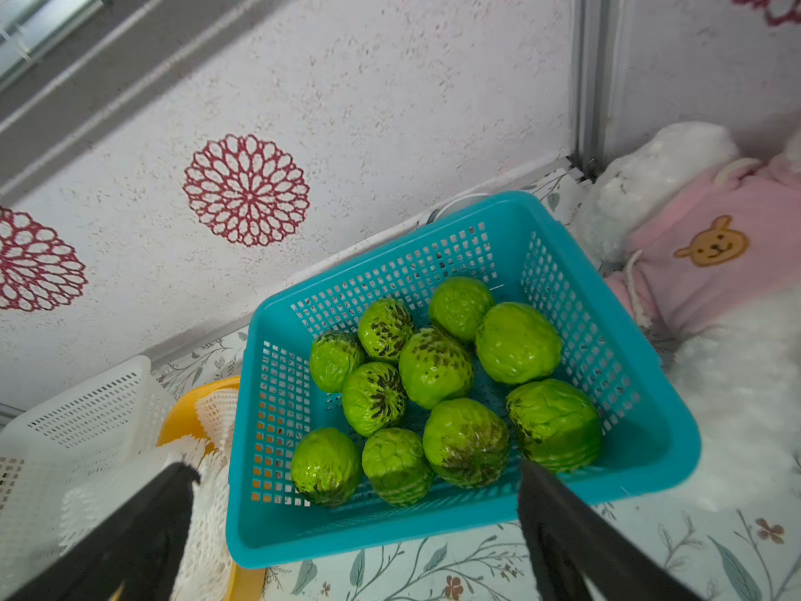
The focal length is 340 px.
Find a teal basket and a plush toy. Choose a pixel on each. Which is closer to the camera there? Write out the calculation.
Teal basket: at (501, 243), depth ~ 38.1 cm
Plush toy: at (718, 228), depth ~ 25.3 cm
Comparison: 25.3 < 38.1
Answer: plush toy
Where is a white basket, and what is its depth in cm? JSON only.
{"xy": [94, 426], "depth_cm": 58.5}
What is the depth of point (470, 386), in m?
0.34
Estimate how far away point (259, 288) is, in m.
0.62
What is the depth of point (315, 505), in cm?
36.6
